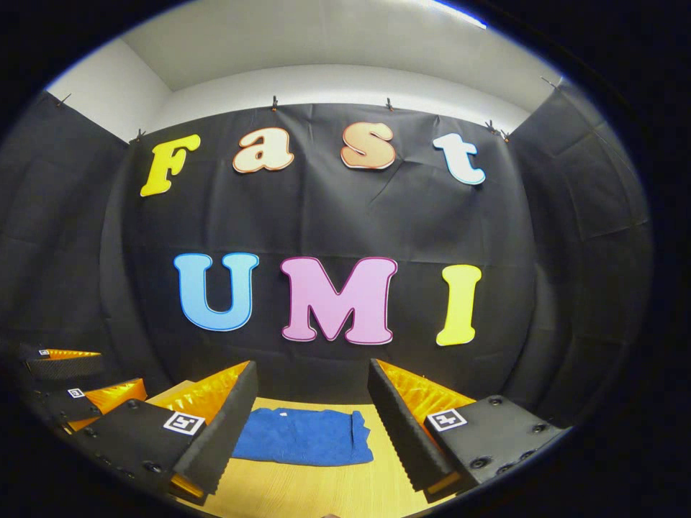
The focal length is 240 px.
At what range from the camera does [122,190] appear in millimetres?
549

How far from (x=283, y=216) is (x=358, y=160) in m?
0.317

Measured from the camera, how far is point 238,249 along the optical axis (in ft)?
2.226

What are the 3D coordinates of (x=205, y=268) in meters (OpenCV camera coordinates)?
(-0.468, 0.036, 0.670)

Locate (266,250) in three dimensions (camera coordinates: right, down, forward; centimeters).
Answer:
(-24.2, -3.2, 67.8)

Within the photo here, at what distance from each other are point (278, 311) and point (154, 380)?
696 mm

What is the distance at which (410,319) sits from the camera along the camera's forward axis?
674 mm

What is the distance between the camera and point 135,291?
0.580m

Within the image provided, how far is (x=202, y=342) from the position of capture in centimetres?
67.8

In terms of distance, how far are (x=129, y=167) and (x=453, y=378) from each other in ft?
5.265

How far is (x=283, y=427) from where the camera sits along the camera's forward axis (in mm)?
495

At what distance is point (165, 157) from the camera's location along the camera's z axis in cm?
64.4

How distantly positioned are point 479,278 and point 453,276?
10.8 cm

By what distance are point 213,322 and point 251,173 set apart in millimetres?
603

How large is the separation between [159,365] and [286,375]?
21.16 inches

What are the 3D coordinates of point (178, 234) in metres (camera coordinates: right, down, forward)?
(-0.596, -0.106, 0.669)

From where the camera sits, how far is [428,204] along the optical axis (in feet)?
2.210

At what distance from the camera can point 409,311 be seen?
0.673m
